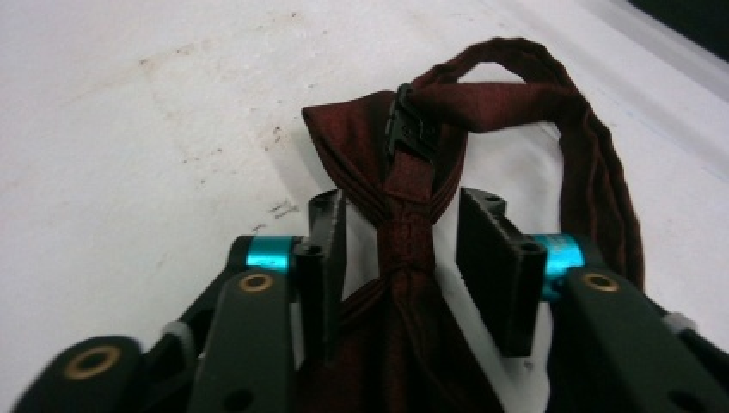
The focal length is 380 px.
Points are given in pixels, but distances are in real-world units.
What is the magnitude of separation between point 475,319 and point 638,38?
0.549 feet

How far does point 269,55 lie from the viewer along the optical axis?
16.2cm

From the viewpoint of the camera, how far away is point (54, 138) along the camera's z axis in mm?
135

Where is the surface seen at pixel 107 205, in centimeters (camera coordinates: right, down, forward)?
(-8.3, 0.0, 12.1)

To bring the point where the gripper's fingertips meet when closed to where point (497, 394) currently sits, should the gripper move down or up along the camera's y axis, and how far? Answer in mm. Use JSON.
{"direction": "down", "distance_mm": 37}

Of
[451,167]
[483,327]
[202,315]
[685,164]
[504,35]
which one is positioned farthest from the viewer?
[504,35]

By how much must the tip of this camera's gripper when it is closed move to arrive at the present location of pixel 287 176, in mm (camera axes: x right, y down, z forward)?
(-35, -17, 16)

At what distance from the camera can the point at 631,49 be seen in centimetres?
16.9

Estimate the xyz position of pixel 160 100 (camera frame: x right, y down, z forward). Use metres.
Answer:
(-0.080, -0.041, 0.146)

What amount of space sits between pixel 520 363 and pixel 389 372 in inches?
1.50

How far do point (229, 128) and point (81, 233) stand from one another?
0.058 meters

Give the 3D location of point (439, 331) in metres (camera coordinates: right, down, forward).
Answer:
(0.018, 0.029, 0.087)

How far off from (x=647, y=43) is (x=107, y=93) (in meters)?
0.236

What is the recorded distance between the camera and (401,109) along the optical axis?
0.115 m

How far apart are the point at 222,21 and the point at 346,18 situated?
0.058 meters

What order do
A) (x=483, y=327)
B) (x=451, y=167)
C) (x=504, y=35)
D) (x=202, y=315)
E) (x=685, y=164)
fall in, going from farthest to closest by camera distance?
(x=504, y=35) → (x=685, y=164) → (x=451, y=167) → (x=483, y=327) → (x=202, y=315)

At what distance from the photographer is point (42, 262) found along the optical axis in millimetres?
110

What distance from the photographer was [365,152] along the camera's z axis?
0.114 metres

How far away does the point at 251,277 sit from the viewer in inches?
2.55

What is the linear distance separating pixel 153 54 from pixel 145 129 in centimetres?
4.6

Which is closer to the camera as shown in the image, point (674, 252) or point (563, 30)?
point (674, 252)

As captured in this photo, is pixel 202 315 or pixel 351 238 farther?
pixel 351 238

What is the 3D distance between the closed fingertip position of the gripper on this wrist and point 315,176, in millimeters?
31

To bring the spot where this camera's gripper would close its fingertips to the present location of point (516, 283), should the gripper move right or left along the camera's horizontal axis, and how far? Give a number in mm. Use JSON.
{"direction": "right", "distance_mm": 18}

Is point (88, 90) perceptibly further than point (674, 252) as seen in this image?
Yes

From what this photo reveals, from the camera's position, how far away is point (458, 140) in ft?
0.407

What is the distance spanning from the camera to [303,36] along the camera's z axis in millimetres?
170
